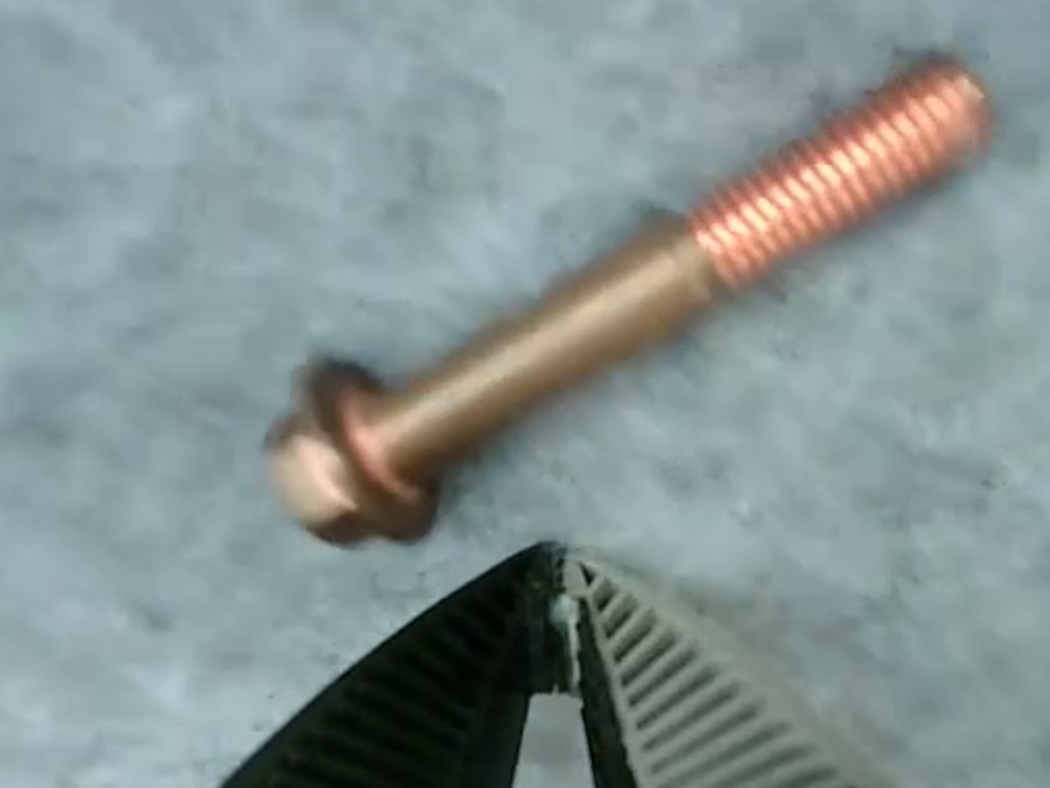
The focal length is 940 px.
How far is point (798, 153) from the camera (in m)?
0.091
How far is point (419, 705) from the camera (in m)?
0.098
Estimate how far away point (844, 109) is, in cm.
8.9
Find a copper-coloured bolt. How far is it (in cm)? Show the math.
Pixel: (607, 328)
Edges: (282, 491), (971, 149)
Apparent span = √((971 - 282)² + (491 - 149)²) = 769 px
True span ≈ 7.9 cm
Distance from the camera = focal length · true span / apparent span = 940 · 7.9 / 769 = 9.7 cm
